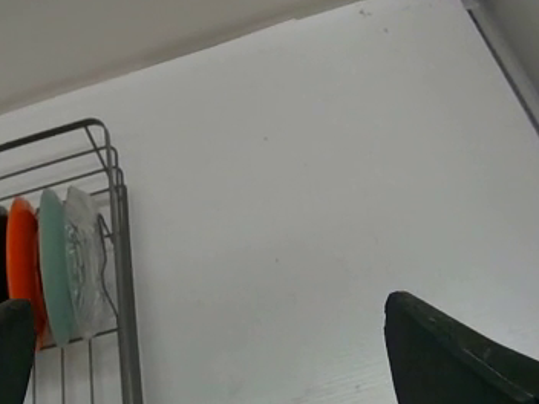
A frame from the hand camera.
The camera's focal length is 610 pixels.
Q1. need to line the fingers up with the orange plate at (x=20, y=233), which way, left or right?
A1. Left

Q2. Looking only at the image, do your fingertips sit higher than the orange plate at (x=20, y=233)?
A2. No

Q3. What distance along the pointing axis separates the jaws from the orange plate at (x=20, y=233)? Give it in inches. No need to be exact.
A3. 10 inches

